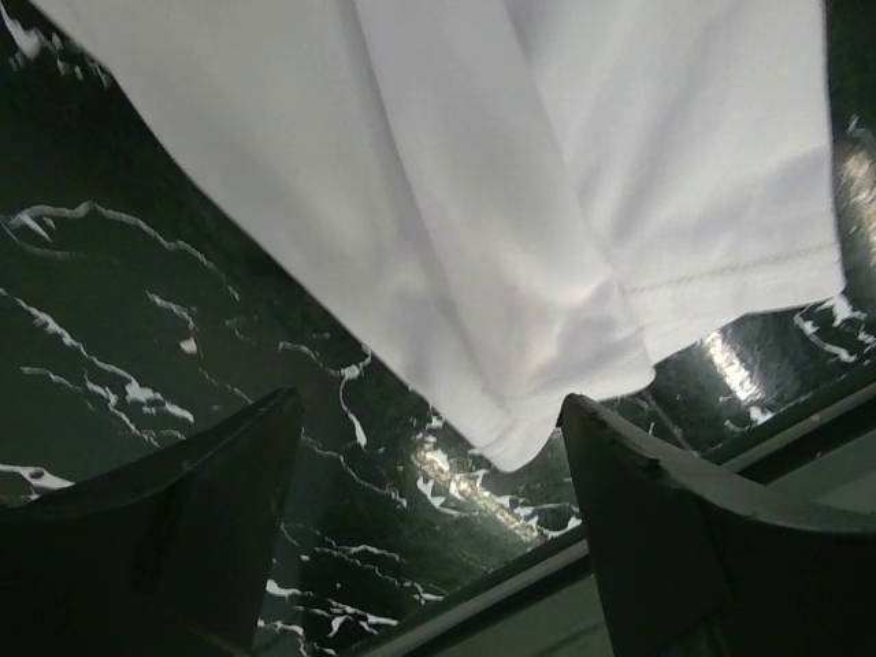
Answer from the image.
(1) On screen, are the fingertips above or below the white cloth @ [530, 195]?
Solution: Below.
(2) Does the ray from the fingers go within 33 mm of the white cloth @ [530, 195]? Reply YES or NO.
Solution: NO.
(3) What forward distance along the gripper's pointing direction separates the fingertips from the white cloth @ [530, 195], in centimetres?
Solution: 4.3 cm.
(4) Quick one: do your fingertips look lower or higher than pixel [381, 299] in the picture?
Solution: Lower.
